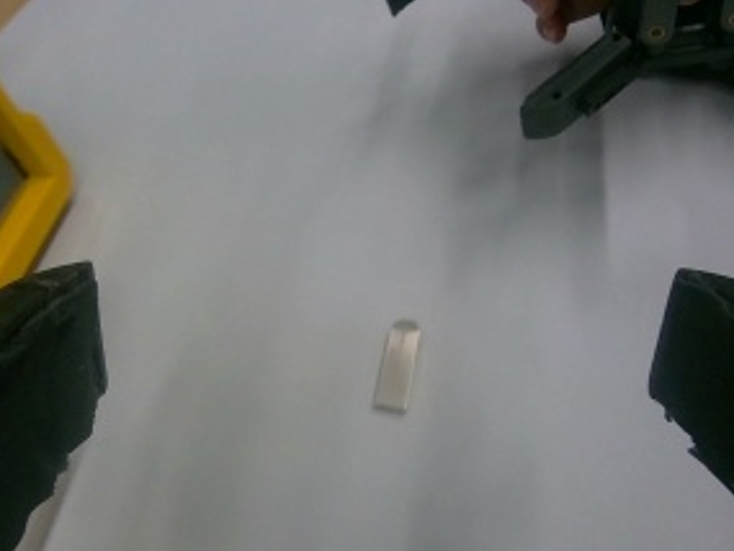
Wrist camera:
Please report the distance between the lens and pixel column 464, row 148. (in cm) around 29.0 centimeters
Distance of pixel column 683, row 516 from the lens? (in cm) around 18.7 centimeters
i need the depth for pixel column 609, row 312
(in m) around 0.230 meters
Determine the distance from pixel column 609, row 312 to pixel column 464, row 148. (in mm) around 110 millimeters
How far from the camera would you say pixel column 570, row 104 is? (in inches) around 7.6 inches
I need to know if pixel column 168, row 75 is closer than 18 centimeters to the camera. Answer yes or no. no
